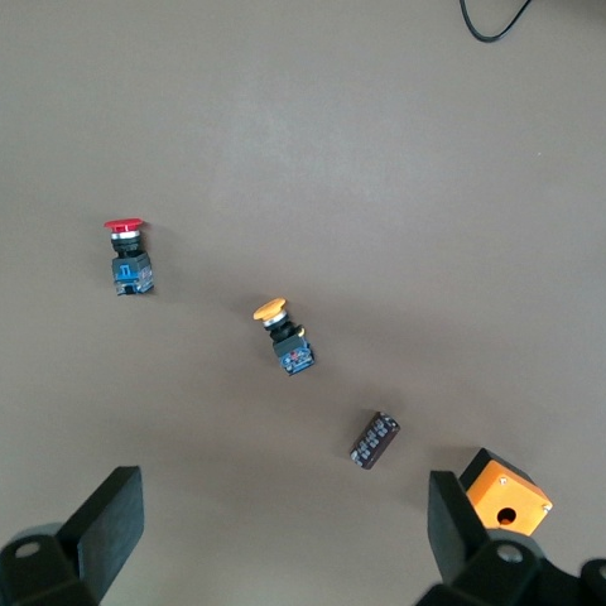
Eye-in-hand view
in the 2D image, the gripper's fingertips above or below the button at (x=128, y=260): below
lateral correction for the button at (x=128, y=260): 18.8 cm left
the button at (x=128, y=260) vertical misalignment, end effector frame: 6.5 cm up
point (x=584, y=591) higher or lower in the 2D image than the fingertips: lower
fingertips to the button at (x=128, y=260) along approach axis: 35.5 cm
